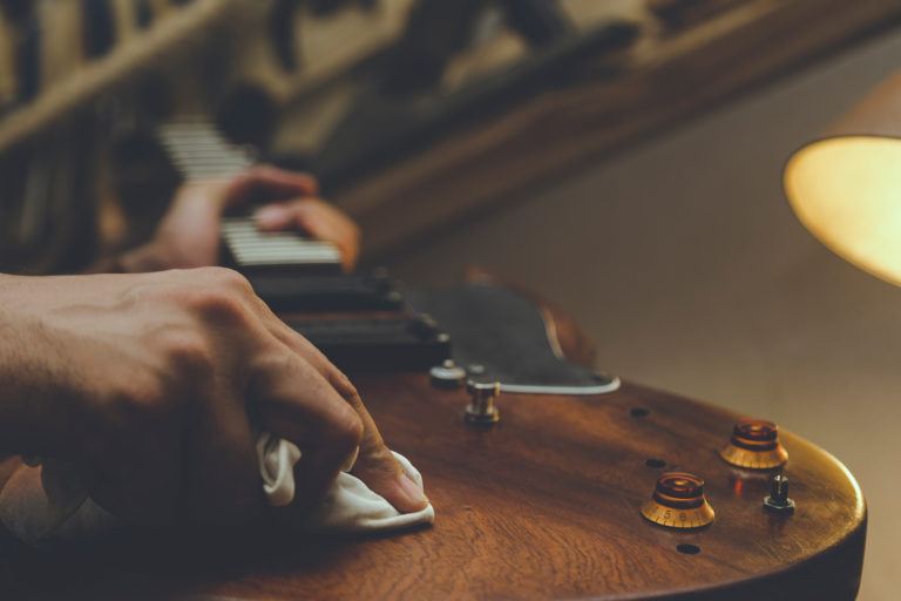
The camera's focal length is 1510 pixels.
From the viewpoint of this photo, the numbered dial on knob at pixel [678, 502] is 56 cm away.
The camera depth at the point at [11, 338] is 52 cm.
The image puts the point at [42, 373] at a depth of 51 cm.
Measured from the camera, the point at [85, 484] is 52 cm away.
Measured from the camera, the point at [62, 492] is 53 cm away.
